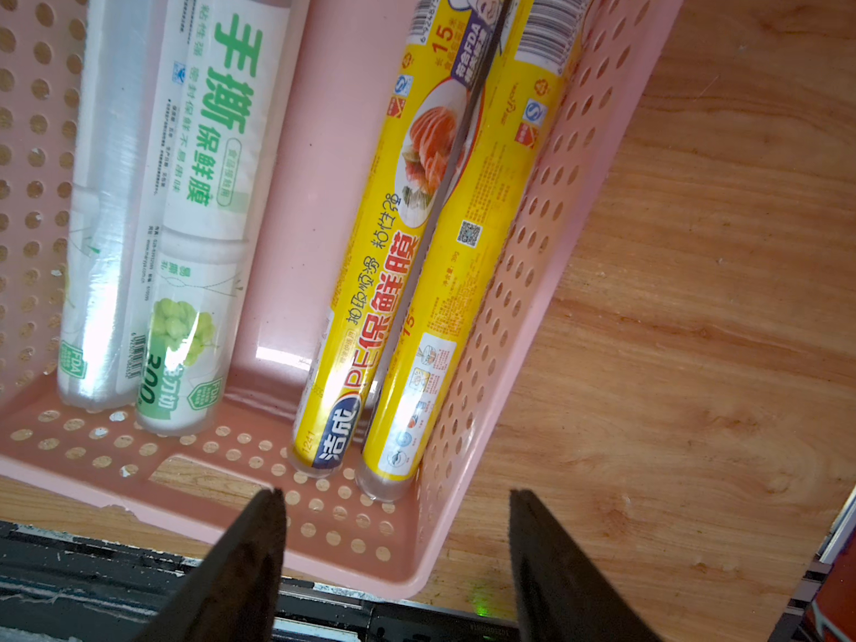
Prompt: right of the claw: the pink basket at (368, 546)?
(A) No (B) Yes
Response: (A) No

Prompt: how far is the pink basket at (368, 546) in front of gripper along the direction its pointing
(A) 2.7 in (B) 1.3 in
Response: (A) 2.7 in

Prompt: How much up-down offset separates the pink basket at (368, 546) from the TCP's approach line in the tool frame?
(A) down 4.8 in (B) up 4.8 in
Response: (A) down 4.8 in

